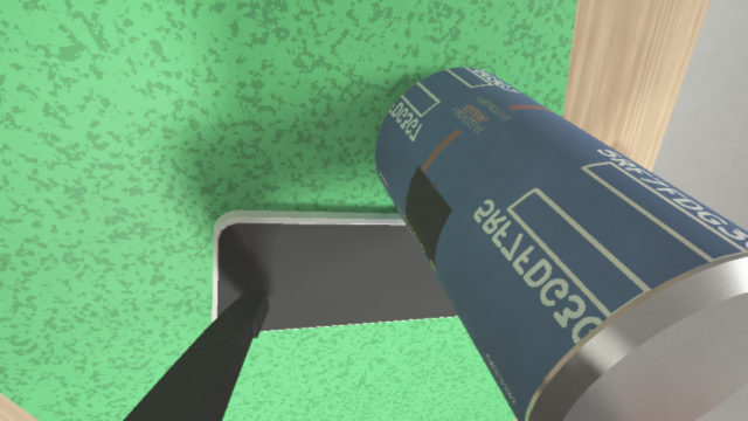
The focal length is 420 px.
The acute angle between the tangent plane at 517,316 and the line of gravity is 0°.
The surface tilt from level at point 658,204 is 90°.
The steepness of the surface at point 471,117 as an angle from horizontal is 90°.
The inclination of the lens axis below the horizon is 51°.
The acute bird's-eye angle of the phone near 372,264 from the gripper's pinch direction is 12°.
